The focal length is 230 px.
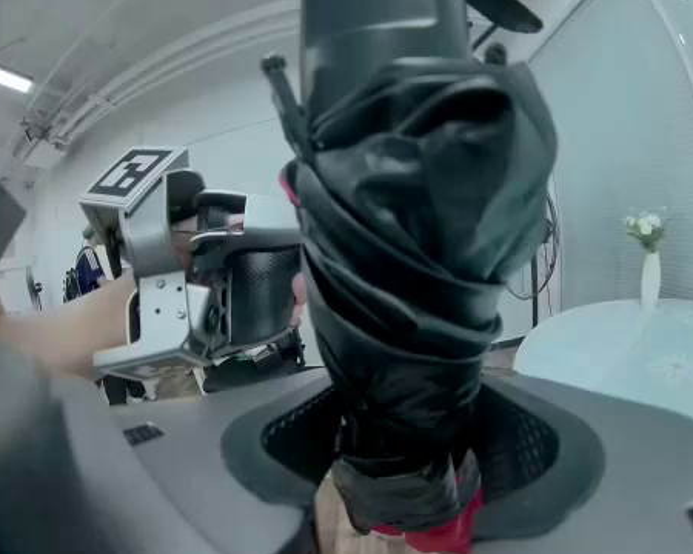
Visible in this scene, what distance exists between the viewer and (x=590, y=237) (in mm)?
962

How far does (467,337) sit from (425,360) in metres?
0.01

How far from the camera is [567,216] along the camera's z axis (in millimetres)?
1138

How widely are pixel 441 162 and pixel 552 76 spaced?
2078mm

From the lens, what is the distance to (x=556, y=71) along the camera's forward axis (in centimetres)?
78.3

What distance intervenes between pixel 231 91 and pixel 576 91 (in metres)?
2.88

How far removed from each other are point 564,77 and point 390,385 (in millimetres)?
2008

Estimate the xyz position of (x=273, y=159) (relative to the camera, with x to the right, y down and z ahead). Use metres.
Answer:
(-0.654, -0.970, 1.850)

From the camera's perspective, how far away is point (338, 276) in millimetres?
65

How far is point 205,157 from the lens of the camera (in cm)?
202.3

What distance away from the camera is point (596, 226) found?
35.02 inches

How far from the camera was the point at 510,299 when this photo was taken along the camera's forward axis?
1.61 metres

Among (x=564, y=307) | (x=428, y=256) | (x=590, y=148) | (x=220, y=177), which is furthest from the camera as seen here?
(x=220, y=177)

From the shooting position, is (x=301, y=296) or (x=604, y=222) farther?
(x=604, y=222)

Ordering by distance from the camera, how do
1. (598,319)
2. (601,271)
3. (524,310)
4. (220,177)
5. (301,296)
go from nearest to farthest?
(301,296), (598,319), (601,271), (524,310), (220,177)

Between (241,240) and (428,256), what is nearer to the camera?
(428,256)

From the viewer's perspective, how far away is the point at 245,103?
6.026 feet

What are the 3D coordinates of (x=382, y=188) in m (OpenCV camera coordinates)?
(0.008, -0.021, 0.052)

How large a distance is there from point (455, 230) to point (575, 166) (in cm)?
183.2

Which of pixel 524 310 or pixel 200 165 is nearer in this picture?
pixel 524 310

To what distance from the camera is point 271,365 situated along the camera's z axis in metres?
1.37

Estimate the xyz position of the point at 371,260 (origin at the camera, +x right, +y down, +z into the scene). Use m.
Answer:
(0.007, -0.004, 0.061)

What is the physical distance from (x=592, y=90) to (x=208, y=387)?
2789 millimetres
